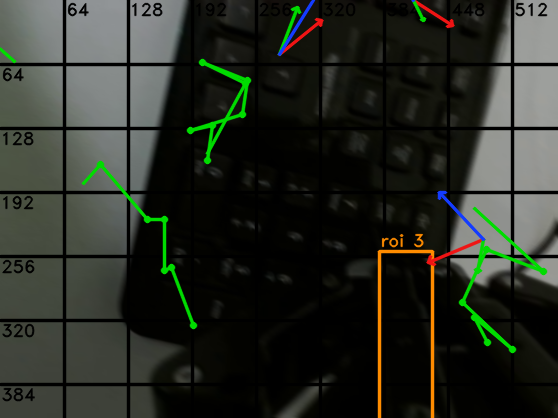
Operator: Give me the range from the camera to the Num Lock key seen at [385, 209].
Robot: 0.184m
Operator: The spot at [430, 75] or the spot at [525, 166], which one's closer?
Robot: the spot at [430, 75]
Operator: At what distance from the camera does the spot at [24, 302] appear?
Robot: 0.189m
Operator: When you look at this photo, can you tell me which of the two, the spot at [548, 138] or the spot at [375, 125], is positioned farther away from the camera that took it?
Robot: the spot at [548, 138]
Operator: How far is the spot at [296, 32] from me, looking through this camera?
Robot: 0.177m
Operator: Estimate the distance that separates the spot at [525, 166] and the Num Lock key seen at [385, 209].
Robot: 0.091m
